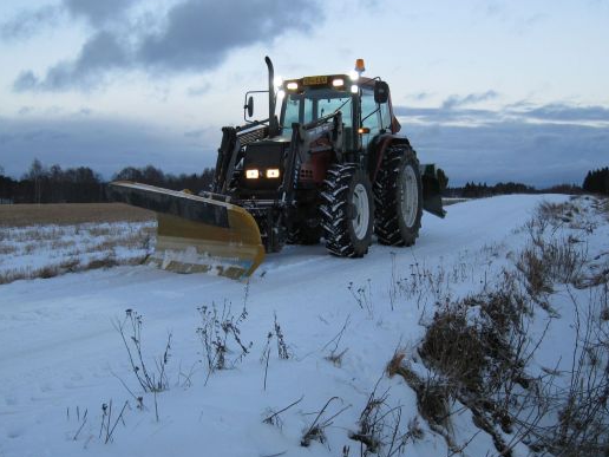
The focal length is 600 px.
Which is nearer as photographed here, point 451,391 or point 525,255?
point 451,391

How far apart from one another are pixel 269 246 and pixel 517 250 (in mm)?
3651

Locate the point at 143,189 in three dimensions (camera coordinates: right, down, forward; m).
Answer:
(-1.93, -0.47, 7.11)

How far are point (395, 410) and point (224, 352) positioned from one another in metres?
1.16

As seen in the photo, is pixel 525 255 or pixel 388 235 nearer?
pixel 525 255

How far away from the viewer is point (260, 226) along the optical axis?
25.3 feet

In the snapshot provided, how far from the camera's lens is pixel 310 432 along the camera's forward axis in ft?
9.97

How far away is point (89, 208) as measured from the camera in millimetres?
41084

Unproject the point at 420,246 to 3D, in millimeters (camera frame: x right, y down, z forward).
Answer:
(2042, 310, 10520)

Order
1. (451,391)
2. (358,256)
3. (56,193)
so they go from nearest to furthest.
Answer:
(451,391)
(358,256)
(56,193)

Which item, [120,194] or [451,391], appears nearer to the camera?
[451,391]

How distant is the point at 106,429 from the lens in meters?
2.69

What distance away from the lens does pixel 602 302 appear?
594 cm

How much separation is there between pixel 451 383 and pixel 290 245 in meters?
6.69

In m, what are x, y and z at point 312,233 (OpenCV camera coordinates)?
(0.13, 0.08, 10.31)

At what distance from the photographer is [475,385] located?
4.26m

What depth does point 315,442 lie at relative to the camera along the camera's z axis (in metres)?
3.01

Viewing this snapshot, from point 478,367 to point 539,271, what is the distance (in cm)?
285

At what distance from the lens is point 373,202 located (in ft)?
29.9

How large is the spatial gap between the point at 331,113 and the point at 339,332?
5443mm

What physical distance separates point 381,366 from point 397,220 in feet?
19.7

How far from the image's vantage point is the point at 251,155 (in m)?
8.53

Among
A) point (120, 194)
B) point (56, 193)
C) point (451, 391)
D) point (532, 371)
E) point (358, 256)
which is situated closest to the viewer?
point (451, 391)
